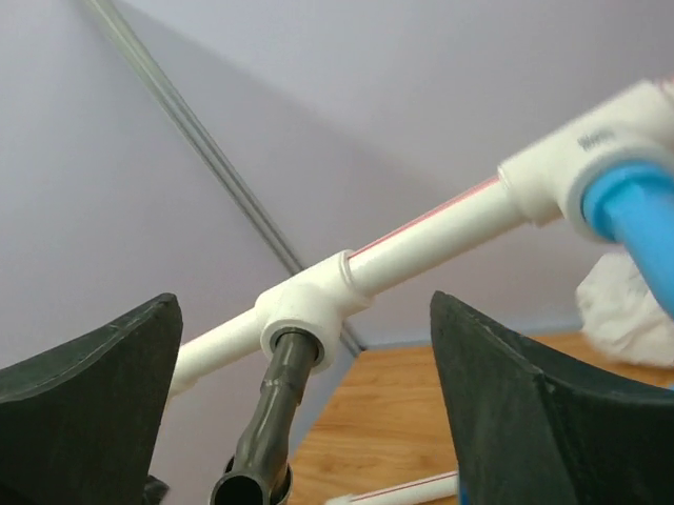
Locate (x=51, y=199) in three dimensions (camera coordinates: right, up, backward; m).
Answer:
(-0.463, 0.086, -0.696)

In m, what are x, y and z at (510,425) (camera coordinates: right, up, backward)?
(0.034, -0.035, -0.092)

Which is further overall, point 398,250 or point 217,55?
point 217,55

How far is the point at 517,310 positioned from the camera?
2.437 feet

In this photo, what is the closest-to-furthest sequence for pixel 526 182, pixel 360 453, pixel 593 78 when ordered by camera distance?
pixel 526 182
pixel 593 78
pixel 360 453

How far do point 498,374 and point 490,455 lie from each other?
0.020 meters

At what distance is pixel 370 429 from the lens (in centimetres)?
75.7

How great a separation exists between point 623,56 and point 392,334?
61.6 centimetres

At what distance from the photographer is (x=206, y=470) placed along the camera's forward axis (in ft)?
2.502

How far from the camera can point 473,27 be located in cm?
54.1

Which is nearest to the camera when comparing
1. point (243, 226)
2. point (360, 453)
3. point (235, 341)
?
point (235, 341)

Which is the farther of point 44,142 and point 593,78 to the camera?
point 44,142

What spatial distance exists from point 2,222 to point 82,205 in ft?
0.390

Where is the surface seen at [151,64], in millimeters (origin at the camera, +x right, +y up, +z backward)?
(-362, 366, -849)

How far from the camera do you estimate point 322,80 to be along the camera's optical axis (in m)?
0.686

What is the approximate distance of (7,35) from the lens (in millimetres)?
709

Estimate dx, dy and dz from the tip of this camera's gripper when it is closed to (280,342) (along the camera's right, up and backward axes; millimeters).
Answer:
(-11, -26, -68)

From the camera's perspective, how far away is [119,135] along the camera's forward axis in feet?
2.614

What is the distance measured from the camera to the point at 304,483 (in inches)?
29.12

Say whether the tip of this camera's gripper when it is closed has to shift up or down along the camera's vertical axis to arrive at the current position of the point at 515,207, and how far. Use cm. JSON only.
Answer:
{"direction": "up", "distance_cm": 3.6}

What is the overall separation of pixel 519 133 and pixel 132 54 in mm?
709

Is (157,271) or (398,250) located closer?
(398,250)

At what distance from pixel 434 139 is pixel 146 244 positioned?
517mm

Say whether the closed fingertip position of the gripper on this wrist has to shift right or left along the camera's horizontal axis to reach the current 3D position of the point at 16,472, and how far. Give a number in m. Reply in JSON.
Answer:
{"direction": "left", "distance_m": 0.031}

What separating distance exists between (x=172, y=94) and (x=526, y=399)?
922 mm

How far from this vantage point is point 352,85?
0.666 metres

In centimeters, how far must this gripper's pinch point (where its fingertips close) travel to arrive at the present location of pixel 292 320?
7.1
